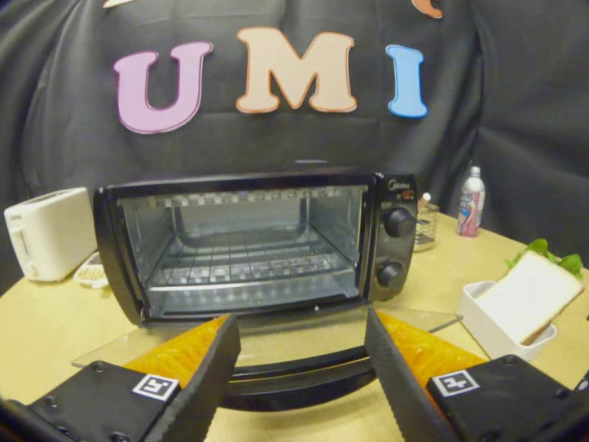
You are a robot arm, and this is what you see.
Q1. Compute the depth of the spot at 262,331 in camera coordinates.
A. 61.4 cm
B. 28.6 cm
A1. B

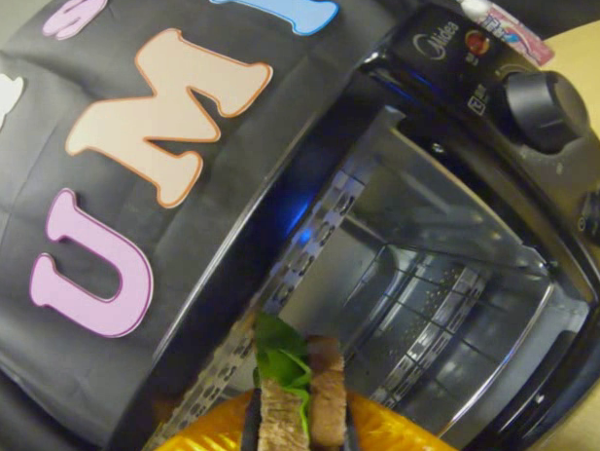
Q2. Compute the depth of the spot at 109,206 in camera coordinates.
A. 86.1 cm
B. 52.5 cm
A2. B

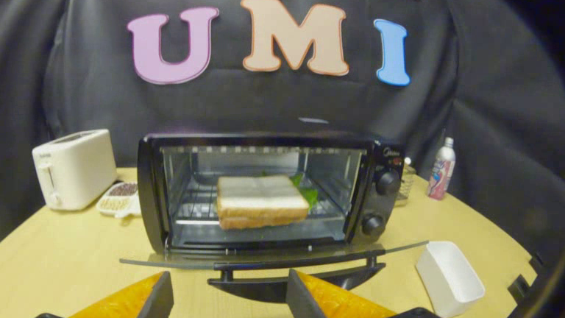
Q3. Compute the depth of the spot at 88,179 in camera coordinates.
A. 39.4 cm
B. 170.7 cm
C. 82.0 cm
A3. A

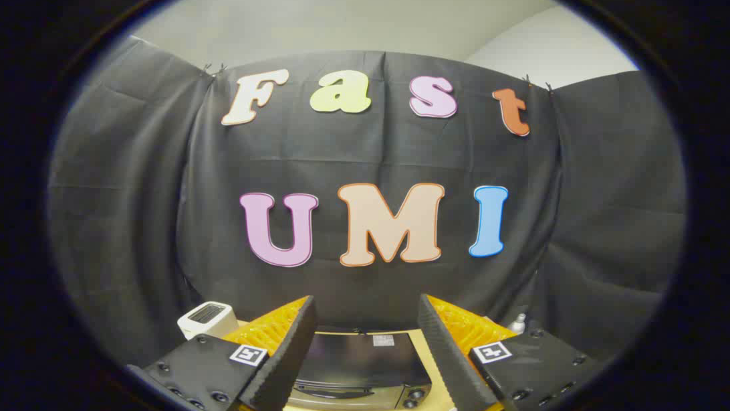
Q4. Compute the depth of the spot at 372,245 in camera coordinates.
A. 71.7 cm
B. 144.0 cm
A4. A

